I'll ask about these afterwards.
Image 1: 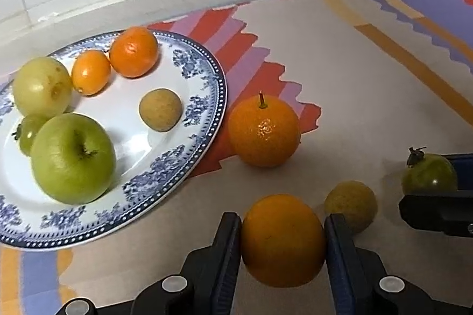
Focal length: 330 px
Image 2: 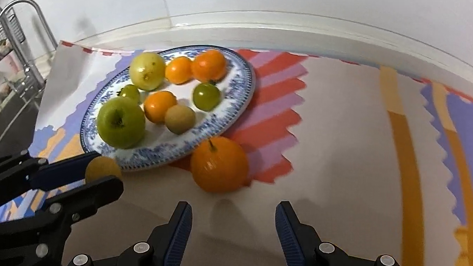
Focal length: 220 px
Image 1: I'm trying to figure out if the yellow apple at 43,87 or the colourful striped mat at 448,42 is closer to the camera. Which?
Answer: The yellow apple.
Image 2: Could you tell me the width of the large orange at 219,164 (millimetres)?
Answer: 41 mm.
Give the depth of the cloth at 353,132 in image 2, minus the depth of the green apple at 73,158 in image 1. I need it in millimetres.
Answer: 39 mm.
